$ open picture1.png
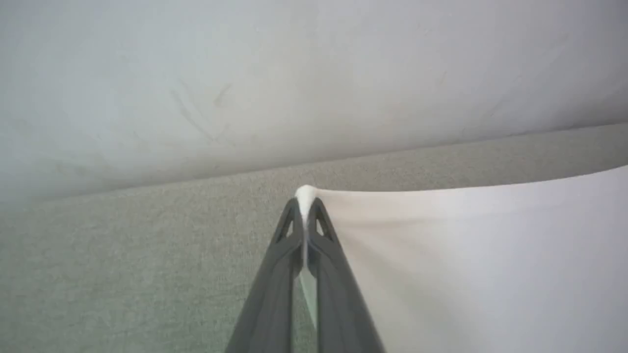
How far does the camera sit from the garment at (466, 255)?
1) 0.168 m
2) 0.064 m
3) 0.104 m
1
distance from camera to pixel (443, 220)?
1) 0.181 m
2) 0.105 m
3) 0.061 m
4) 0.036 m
1
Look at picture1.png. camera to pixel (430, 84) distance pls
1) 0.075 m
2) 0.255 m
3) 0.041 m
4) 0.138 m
2
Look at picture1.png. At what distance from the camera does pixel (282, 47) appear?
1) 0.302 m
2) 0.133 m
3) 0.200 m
3
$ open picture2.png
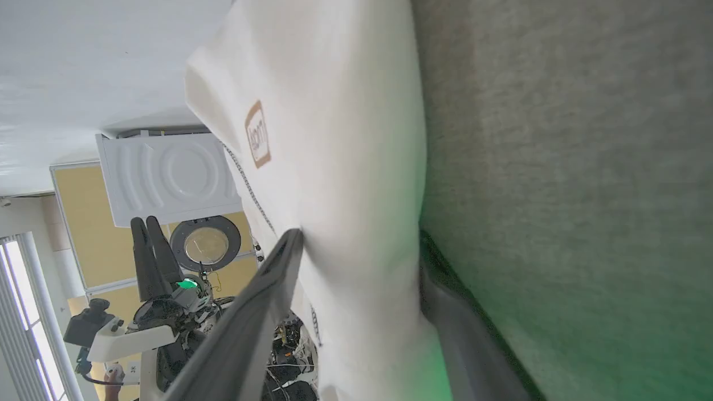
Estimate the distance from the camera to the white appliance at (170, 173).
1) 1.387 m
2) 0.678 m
1
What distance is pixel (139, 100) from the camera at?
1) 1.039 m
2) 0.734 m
1
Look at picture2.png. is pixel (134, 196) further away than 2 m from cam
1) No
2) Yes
1
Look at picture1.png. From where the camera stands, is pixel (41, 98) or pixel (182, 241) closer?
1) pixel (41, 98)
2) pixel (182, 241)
2
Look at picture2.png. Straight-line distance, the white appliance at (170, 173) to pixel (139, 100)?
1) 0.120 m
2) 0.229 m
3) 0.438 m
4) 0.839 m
3
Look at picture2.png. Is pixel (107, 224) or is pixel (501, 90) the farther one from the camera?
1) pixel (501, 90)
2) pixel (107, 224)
2
